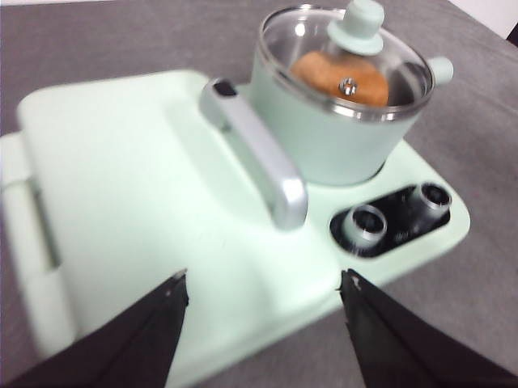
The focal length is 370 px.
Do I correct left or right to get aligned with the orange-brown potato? Going by the photo, right.
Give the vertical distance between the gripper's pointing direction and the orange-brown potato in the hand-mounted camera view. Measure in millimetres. Should be 54 mm up.
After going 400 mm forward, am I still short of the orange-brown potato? No.
